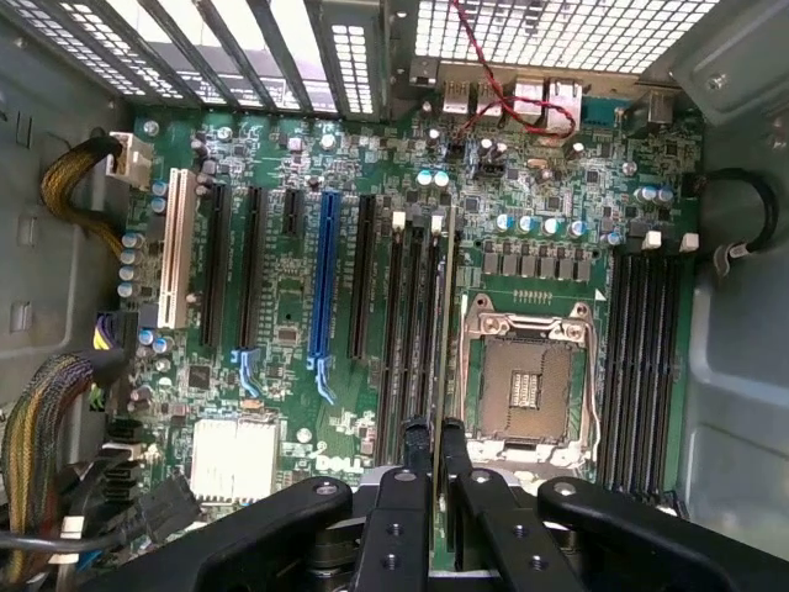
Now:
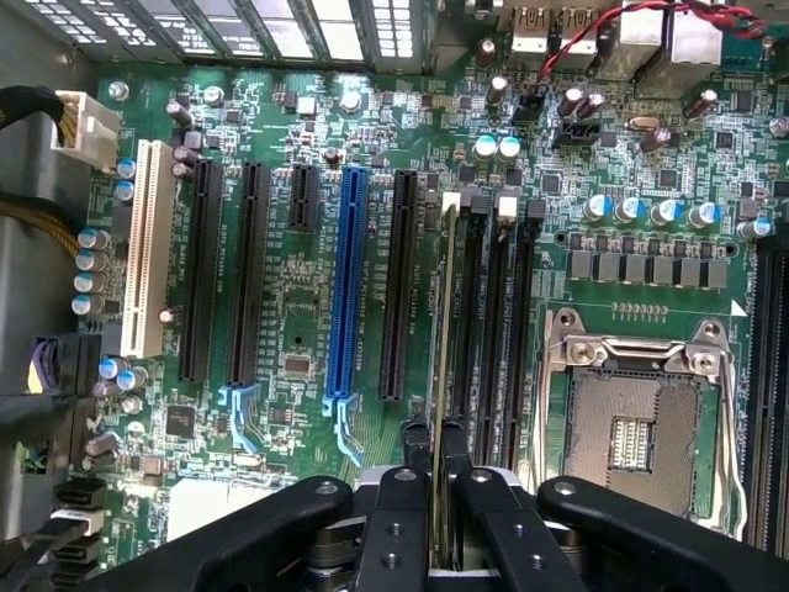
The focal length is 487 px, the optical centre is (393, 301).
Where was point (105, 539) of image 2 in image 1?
[142, 465]
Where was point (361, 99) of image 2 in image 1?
[336, 140]
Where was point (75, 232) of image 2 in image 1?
[119, 235]
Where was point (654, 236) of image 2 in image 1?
[543, 243]
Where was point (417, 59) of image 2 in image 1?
[376, 114]
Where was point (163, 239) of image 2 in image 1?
[188, 242]
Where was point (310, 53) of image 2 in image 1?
[297, 105]
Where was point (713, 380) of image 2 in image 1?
[581, 345]
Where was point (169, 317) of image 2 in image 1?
[193, 299]
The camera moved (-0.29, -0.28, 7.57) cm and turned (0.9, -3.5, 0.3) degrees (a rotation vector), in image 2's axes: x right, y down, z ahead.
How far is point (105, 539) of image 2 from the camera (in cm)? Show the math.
Same point in image 1: (142, 465)
Lens distortion: small
With the camera's turn undone = (142, 465) rotated by (-0.9, 3.5, -0.3) degrees = (178, 470)
Parallax in x = 178 - 105 = 73 px
Pixels from centre = 178 - 393 = -215 px
Depth = (focal length * move right - pixels from centre * move ahead) / parallax = (487 * (-0.29) - (-215) * 7.57) / 73 = (-141.23 - (-1627.55)) / 73 = 1486.32 / 73 = 20.4 cm
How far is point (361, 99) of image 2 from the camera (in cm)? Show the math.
Same point in image 1: (336, 140)
Lens distortion: small
With the camera's turn undone = (336, 140) rotated by (-0.9, 3.5, -0.3) degrees = (365, 149)
Parallax in y = 149 - 99 = 50 px
Pixels from centre = 149 - 301 = -152 px
Depth = (focal length * move down - pixels from centre * move ahead) / parallax = (487 * (-0.28) - (-152) * 7.57) / 50 = (-136.36 - (-1150.64)) / 50 = 1014.28 / 50 = 20.3 cm
